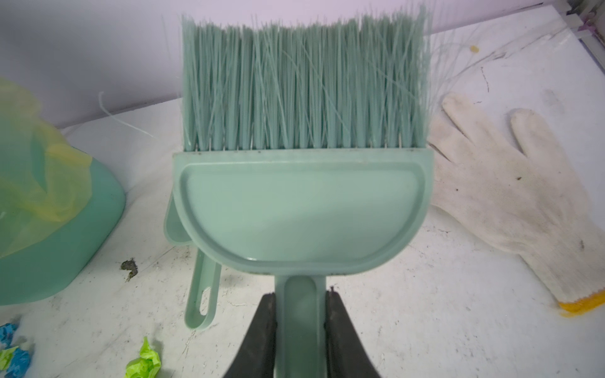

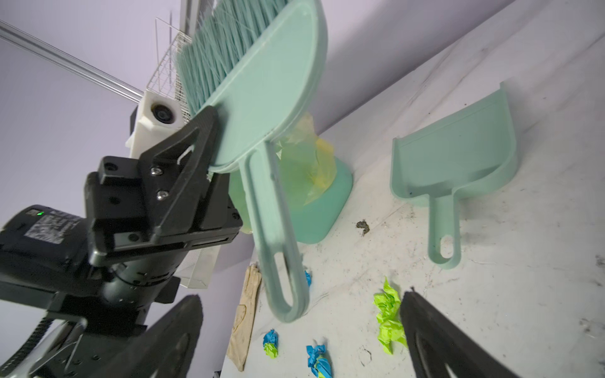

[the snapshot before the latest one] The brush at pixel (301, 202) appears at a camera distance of 9.4 centimetres.
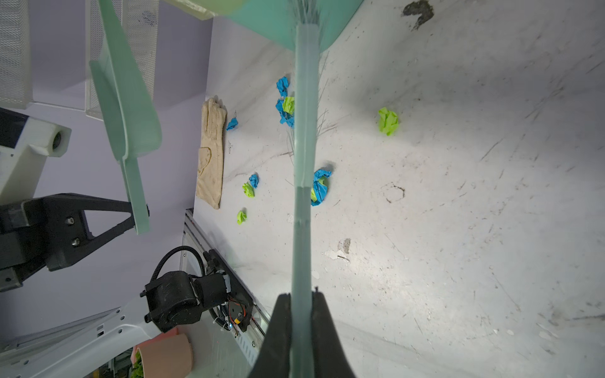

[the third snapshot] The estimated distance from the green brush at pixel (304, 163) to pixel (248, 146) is 35.2 centimetres.
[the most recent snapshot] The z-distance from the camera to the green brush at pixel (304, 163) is 9.4 centimetres.
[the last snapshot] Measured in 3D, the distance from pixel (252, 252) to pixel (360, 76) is 33.7 centimetres.
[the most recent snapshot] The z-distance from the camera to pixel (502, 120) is 16.7 centimetres.
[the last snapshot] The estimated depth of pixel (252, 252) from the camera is 41.5 centimetres.
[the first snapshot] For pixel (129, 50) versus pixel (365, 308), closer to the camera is pixel (365, 308).
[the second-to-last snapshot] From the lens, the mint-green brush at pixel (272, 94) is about 10.8 centimetres away.
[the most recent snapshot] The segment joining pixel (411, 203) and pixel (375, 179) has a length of 4.4 centimetres.
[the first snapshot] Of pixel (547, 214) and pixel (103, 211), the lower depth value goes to pixel (547, 214).
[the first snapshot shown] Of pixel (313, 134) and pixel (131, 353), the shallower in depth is pixel (313, 134).
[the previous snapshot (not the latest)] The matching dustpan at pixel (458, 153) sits 27.3 centimetres from the camera.
